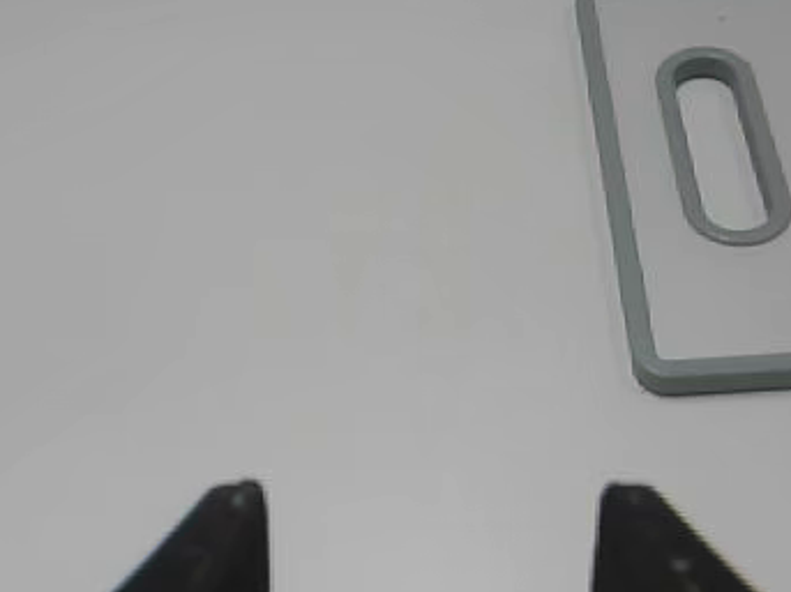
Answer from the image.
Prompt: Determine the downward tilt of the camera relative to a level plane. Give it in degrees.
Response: approx. 51°

